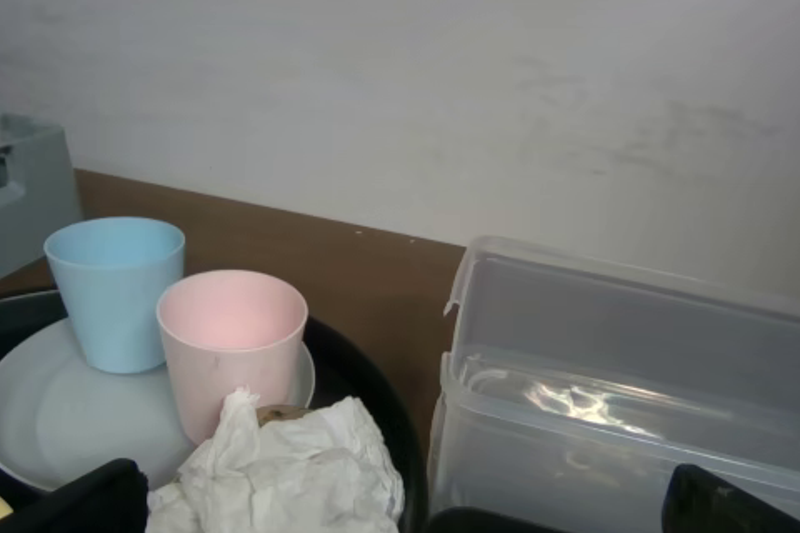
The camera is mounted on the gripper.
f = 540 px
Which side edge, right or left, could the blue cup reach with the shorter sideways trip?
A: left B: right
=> A
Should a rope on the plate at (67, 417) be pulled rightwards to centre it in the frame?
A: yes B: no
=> A
